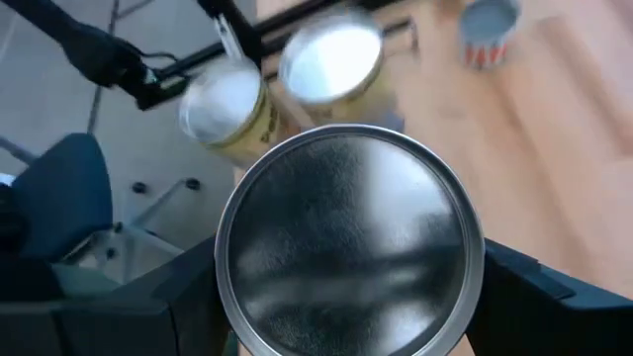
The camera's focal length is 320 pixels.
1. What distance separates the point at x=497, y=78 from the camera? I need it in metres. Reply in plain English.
That's 0.402 m.
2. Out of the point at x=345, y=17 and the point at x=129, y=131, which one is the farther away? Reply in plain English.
Farther: the point at x=129, y=131
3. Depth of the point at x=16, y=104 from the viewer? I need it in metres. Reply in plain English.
I'd say 2.633 m.
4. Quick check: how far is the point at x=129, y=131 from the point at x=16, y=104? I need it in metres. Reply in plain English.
About 1.494 m apart.
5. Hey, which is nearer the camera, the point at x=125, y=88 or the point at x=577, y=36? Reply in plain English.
That would be the point at x=577, y=36.
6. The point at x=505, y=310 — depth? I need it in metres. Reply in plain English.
Depth: 0.072 m.
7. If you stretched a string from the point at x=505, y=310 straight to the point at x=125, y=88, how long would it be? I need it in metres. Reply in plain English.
Straight line: 0.732 m.
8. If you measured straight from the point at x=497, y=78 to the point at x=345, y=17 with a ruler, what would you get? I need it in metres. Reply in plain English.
Best guess: 0.291 m.
